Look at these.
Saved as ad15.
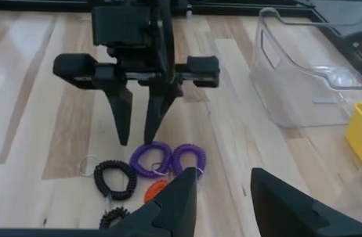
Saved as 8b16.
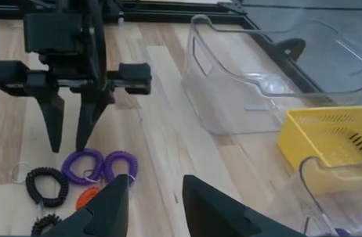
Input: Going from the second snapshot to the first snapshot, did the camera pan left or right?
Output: left
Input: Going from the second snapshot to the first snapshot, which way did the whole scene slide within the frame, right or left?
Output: right
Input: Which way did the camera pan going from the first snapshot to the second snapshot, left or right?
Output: right
